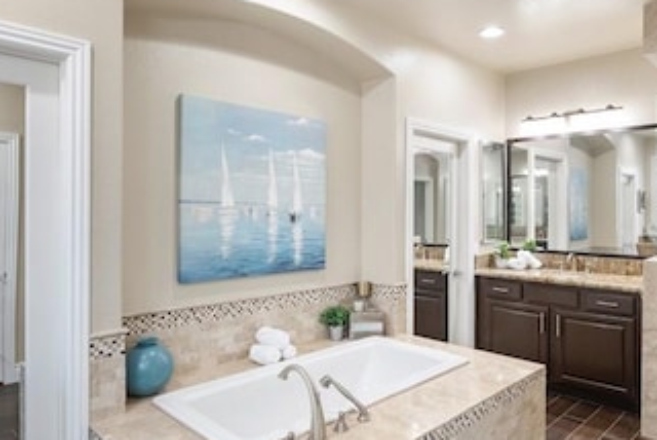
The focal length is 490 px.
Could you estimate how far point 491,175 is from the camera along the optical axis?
453 cm

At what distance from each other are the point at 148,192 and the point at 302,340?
142 centimetres

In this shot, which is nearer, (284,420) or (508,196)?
(284,420)

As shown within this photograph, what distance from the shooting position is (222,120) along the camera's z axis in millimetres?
2924

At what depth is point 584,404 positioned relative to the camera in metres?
3.52

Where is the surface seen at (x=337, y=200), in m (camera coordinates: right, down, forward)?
(0.10, -0.15, 3.59)

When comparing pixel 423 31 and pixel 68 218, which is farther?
pixel 423 31

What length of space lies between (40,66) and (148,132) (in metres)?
0.64

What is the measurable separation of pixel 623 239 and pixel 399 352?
235cm

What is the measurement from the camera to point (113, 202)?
226 cm

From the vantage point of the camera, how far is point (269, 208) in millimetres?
3152

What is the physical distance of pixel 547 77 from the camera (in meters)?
4.36

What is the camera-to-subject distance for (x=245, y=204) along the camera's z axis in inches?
120

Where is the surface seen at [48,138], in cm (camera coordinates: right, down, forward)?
(-114, -34, 216)

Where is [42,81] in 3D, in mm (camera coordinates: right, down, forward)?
(-1162, -578, 2142)

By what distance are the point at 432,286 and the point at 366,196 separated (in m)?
1.25

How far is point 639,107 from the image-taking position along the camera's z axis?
3.81 m

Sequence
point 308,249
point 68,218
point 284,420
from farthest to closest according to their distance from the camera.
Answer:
point 308,249, point 284,420, point 68,218

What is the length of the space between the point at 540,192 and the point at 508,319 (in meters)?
1.26

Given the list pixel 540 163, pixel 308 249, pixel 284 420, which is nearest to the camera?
pixel 284 420

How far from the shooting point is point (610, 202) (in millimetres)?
4053

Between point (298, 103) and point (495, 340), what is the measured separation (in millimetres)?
2558

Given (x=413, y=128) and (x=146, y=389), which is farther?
(x=413, y=128)
